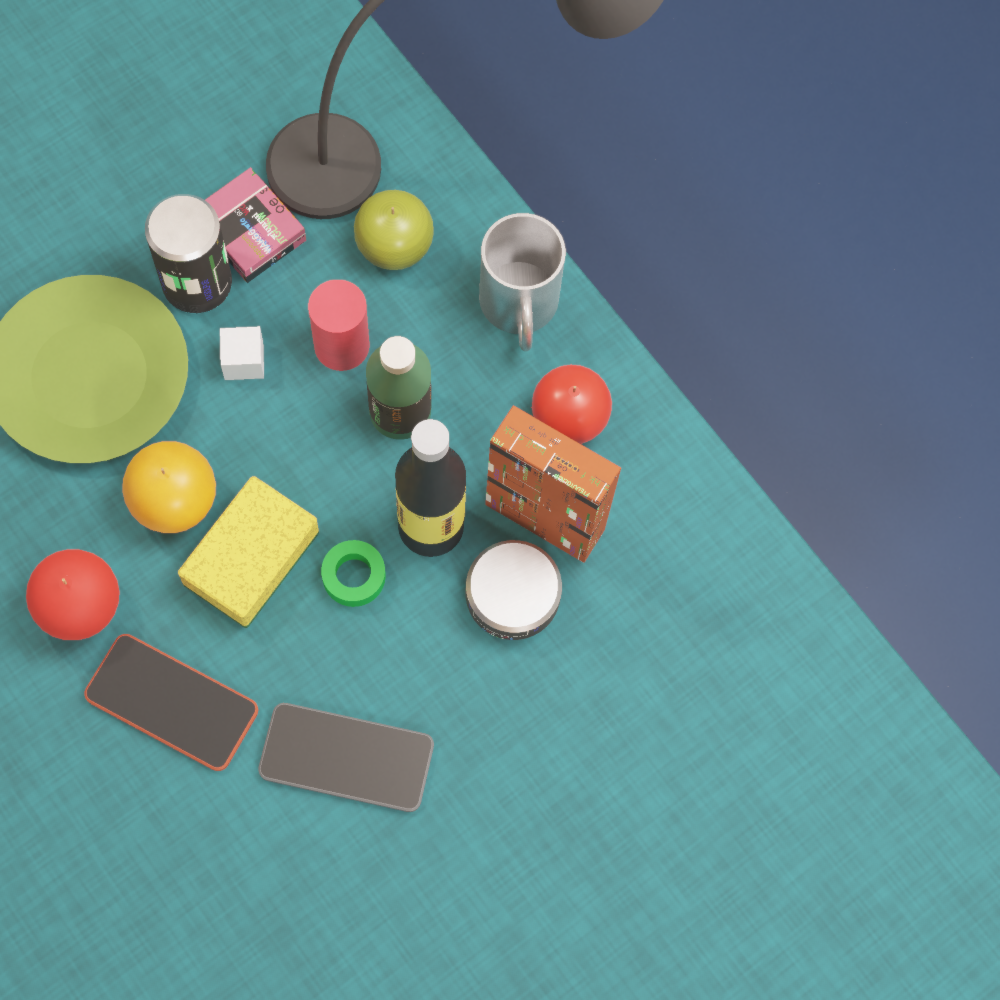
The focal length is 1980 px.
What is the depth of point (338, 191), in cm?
188.2
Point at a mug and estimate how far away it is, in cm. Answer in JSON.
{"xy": [521, 263], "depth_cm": 188.0}
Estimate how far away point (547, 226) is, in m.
1.791
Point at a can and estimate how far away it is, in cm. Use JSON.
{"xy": [189, 253], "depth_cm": 174.3}
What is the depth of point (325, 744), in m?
1.723
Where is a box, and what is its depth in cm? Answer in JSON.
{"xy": [550, 483], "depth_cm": 165.3}
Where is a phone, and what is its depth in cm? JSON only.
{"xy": [346, 757], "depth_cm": 172.0}
